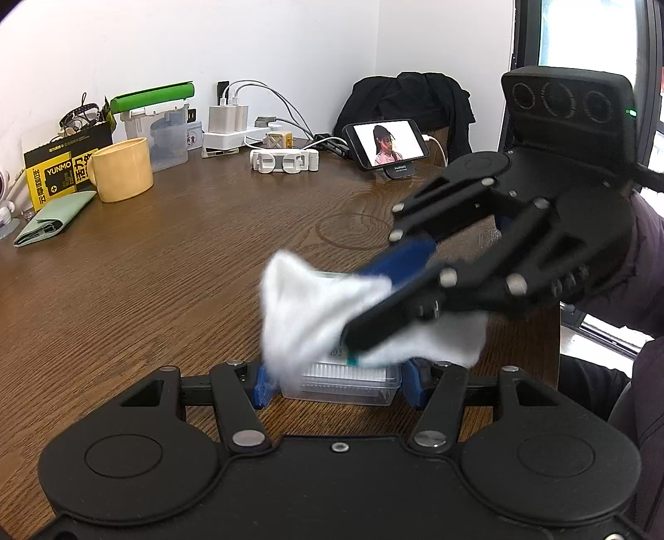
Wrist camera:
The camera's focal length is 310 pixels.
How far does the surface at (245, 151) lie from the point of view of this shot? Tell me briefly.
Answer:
Roughly 56.1 cm from the viewpoint.
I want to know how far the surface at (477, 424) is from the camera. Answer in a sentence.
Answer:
It's about 13.1 cm away.
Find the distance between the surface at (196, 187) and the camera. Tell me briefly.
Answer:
Roughly 38.7 cm from the viewpoint.
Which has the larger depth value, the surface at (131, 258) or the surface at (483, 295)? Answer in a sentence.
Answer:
The surface at (131, 258) is the more distant one.
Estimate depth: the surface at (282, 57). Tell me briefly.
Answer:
About 74.0 cm from the camera.
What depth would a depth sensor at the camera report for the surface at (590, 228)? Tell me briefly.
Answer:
Approximately 9.3 cm.
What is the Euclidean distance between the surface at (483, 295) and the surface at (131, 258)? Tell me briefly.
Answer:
28.0 cm
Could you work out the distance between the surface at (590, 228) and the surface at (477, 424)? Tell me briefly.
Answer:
Estimated: 10.6 cm.
